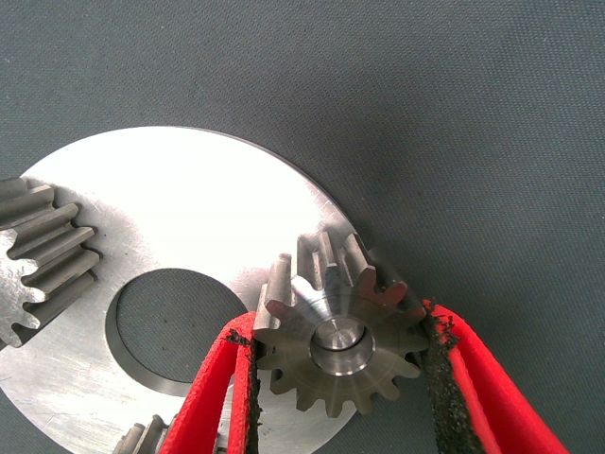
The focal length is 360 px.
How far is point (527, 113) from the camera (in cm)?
11.2
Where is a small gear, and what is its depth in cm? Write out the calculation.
Location: (337, 325)
Endpoints: (273, 265), (394, 399)
Span in the image = √((394 − 273)² + (399 − 265)²) = 181 px
Real span ≈ 4.7 cm
Distance from the camera = focal length × real span ÷ span in the image = 360 × 4.7 ÷ 181 = 9.3 cm
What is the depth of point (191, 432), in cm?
6.4
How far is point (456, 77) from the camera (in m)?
0.108
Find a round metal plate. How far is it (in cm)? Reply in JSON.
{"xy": [204, 202], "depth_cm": 10.9}
